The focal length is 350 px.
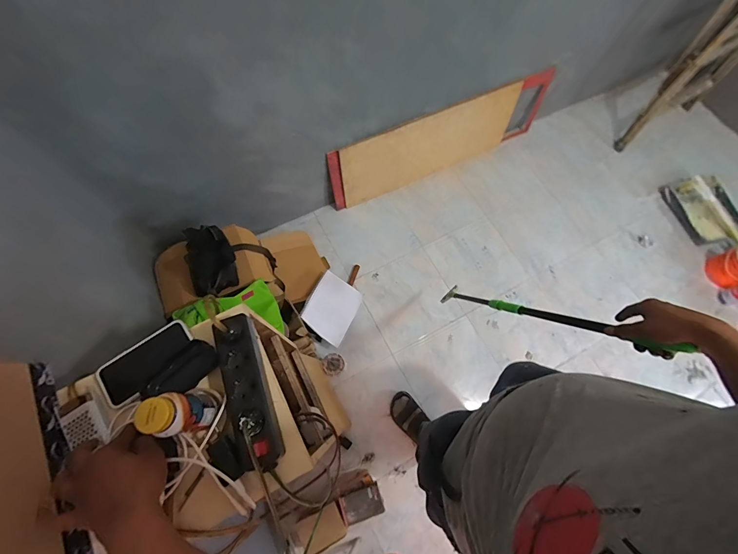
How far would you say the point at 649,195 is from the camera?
1.679 m

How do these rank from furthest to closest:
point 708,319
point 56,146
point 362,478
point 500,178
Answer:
point 500,178 → point 362,478 → point 56,146 → point 708,319

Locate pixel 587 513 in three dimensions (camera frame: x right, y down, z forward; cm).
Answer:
(13.4, 14.6, 21.3)

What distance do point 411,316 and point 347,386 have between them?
40.9 centimetres

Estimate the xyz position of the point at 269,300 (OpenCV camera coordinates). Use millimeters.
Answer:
(-321, 75, 1117)

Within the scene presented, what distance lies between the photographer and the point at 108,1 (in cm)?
77.3

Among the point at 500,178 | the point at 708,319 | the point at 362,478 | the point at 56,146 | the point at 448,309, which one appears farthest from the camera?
the point at 500,178

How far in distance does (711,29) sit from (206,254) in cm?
195.6

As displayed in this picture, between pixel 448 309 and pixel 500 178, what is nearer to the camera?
pixel 448 309

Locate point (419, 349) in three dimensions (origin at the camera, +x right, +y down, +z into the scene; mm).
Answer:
(217, 311, 1480)

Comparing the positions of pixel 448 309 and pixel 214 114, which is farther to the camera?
pixel 448 309

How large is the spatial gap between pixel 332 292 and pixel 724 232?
1.780 m

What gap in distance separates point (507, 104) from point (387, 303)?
102.2 centimetres

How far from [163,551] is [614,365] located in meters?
1.604

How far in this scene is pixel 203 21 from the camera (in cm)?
85.3

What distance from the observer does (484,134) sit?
165.9cm

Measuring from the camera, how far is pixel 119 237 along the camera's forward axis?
1.102 m

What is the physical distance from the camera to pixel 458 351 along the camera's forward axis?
147.7 centimetres

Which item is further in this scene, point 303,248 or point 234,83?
point 303,248

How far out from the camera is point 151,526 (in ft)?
1.150

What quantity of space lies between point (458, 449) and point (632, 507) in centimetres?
33.0

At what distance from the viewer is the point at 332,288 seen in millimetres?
1481

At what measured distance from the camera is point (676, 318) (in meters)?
0.501
